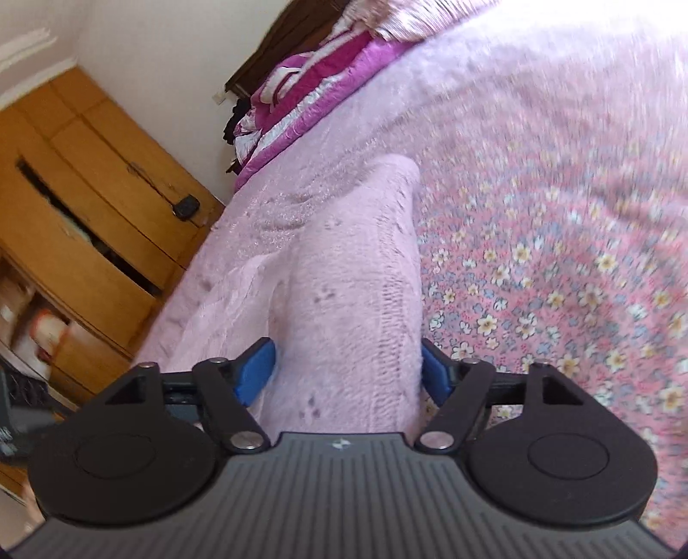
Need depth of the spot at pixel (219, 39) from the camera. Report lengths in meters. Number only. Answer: 1.760
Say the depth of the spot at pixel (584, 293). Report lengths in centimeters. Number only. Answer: 13.2
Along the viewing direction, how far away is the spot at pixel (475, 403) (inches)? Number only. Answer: 2.7
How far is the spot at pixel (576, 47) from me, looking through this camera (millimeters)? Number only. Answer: 278
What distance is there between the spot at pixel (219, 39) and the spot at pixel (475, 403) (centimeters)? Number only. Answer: 256.7
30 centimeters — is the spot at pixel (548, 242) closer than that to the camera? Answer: yes
